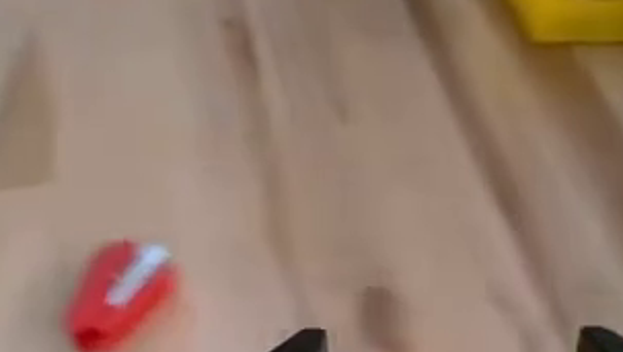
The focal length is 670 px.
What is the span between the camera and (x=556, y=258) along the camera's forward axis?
0.888 feet

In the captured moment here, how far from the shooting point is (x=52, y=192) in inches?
11.35

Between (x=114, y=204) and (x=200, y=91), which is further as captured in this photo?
(x=200, y=91)

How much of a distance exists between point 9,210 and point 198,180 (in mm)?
74

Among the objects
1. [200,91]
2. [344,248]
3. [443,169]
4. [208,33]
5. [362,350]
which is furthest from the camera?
[208,33]

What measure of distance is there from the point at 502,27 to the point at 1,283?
287mm

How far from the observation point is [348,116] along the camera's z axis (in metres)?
0.327

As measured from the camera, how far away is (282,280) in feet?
0.855

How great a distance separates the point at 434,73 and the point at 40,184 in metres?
0.195

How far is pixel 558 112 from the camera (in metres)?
0.336

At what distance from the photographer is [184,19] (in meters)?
0.374

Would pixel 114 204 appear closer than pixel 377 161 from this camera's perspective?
Yes

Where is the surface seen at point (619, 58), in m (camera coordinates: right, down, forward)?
(0.177, -0.068, 0.370)

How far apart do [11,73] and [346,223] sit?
0.179 metres

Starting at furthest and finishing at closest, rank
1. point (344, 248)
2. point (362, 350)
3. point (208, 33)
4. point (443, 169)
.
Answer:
point (208, 33) → point (443, 169) → point (344, 248) → point (362, 350)

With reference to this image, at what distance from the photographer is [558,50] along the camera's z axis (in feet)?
1.219

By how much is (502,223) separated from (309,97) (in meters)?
0.114

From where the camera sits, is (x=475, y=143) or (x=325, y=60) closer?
(x=475, y=143)

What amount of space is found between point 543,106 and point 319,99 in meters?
0.116

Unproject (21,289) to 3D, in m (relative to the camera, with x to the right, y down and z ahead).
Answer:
(-0.105, 0.042, 0.256)

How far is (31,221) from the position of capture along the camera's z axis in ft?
0.911

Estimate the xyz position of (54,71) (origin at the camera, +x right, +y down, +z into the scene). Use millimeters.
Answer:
(-121, -49, 341)

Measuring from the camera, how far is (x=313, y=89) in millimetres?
340
